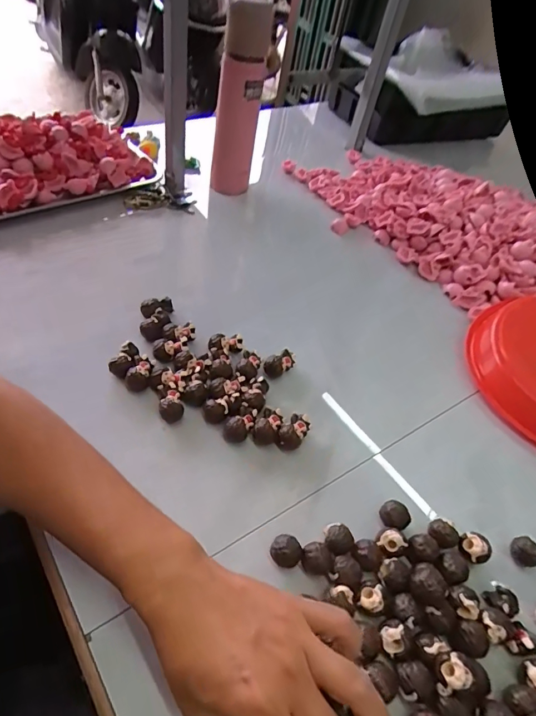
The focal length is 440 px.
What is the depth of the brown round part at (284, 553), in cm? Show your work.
Endpoints: (286, 534), (286, 569)
Real size ≈ 2.9 cm
Size in the image = 569 - 534 = 35 px
Depth = focal length · real size / size in the image = 440 · 2.9 / 35 = 36.5 cm
